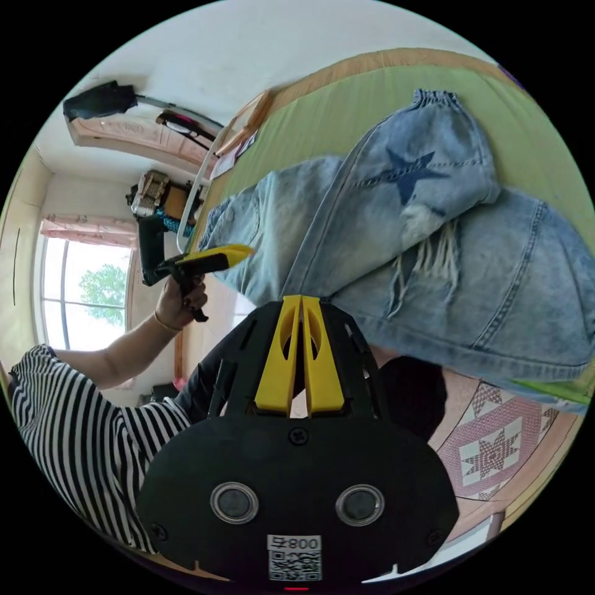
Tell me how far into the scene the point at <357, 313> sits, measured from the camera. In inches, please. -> It's 12.4 in away.
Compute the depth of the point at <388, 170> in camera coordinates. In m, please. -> About 0.271 m from the camera.
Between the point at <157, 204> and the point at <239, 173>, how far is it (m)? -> Looks like 2.582 m.
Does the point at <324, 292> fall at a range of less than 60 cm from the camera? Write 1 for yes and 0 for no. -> 1
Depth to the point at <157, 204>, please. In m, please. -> Estimated at 2.048 m.
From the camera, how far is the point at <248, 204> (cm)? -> The depth is 55.8 cm.
